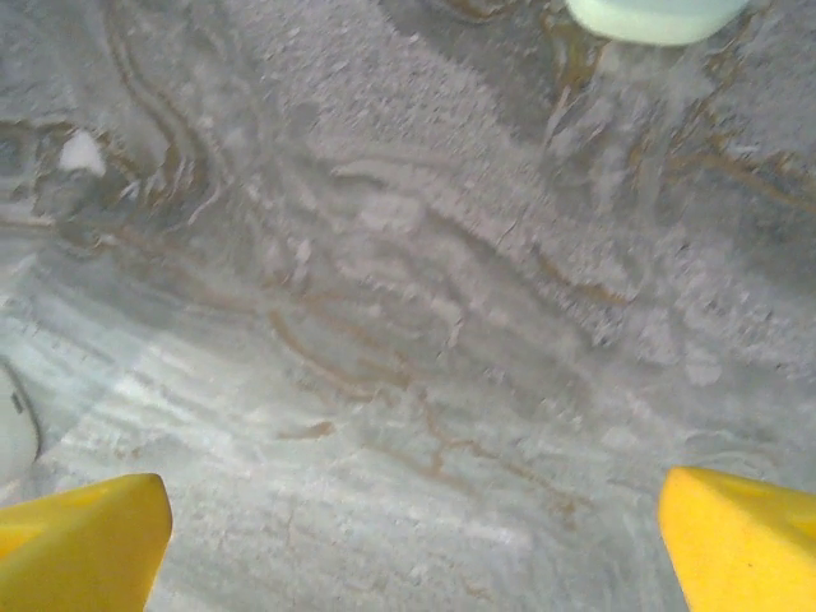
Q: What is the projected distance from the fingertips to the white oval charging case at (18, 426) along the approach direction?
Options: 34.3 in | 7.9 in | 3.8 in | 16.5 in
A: 3.8 in
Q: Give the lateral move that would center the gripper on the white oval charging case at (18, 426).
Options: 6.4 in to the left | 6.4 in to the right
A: 6.4 in to the left
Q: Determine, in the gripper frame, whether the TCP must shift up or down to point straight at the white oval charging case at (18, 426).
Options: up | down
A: down
